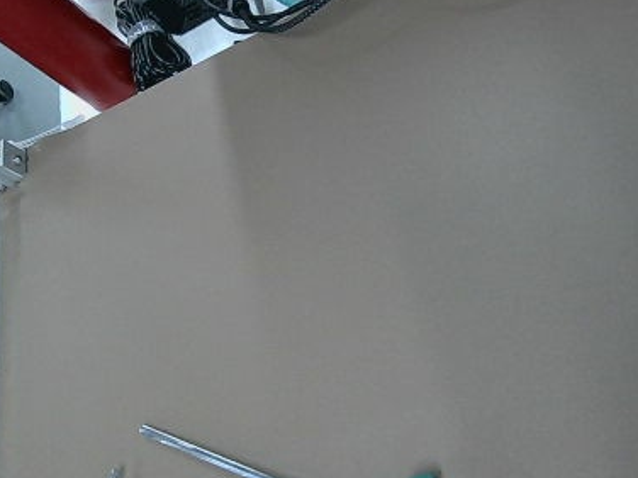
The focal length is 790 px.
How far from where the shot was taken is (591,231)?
408mm

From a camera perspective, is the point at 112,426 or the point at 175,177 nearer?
the point at 112,426

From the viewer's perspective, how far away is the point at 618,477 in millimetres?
366

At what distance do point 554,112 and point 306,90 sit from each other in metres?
0.167

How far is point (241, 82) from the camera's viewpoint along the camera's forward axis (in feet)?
1.827

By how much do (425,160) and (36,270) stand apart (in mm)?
305

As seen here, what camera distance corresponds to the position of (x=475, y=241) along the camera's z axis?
1.426 feet

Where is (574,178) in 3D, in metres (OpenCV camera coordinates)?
(0.135, -0.032, 0.421)

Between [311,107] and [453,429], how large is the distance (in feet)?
0.745

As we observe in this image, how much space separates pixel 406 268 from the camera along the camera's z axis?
0.448 metres

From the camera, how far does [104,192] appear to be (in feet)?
1.905

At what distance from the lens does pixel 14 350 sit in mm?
566

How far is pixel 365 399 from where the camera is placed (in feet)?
1.422

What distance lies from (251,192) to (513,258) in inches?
7.08

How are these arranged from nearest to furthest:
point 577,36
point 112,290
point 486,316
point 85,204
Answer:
point 486,316, point 577,36, point 112,290, point 85,204

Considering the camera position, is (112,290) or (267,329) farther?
(112,290)

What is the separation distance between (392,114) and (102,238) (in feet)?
0.753

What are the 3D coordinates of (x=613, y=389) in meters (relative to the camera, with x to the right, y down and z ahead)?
(0.137, 0.070, 0.379)

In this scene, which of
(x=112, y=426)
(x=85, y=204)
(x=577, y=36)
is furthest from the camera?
(x=85, y=204)

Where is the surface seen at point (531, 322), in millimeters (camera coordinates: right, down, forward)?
(107, 42, 406)

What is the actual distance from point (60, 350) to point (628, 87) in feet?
1.308

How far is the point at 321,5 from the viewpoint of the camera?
0.496 metres

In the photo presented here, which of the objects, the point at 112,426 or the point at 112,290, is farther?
the point at 112,290
